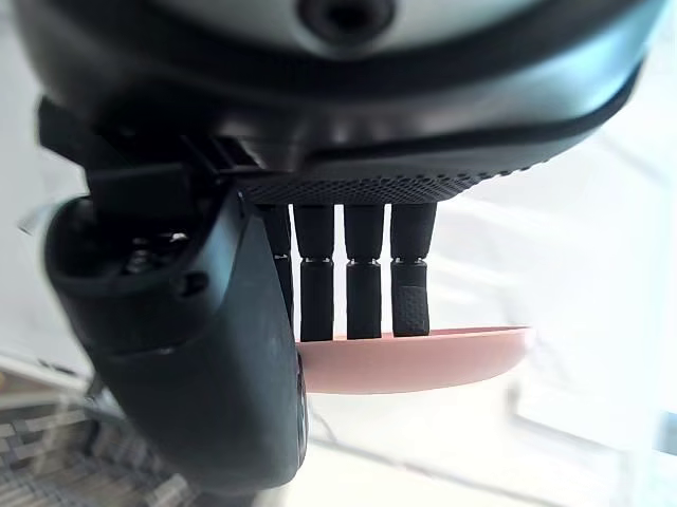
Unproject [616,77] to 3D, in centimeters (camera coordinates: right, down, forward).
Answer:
(4.2, -2.8, 4.8)

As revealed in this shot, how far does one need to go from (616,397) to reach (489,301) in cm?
27.4

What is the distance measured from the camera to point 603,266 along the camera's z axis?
553 mm

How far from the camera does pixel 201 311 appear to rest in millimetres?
52

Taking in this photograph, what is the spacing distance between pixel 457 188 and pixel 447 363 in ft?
0.21

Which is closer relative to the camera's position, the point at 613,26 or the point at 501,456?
the point at 613,26

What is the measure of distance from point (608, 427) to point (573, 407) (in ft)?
0.23

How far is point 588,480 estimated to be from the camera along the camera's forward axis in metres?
0.55

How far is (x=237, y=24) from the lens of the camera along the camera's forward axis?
38mm

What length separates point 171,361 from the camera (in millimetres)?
54

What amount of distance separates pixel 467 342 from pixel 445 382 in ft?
0.06

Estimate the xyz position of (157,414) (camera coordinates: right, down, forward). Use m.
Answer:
(-0.033, 0.027, 0.059)

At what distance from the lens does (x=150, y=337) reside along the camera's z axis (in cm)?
5.0

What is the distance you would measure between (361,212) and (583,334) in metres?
0.63

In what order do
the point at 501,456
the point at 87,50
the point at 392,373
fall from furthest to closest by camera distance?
the point at 501,456
the point at 392,373
the point at 87,50

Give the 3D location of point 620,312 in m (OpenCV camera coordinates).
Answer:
(0.491, 0.082, 0.555)

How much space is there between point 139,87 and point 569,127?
6.6 cm

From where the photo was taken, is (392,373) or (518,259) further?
(518,259)

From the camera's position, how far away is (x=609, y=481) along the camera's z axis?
1.806 feet

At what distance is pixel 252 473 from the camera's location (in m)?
0.08

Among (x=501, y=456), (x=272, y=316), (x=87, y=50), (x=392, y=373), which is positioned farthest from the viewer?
(x=501, y=456)

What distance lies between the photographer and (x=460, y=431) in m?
0.57

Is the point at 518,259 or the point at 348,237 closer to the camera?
the point at 348,237
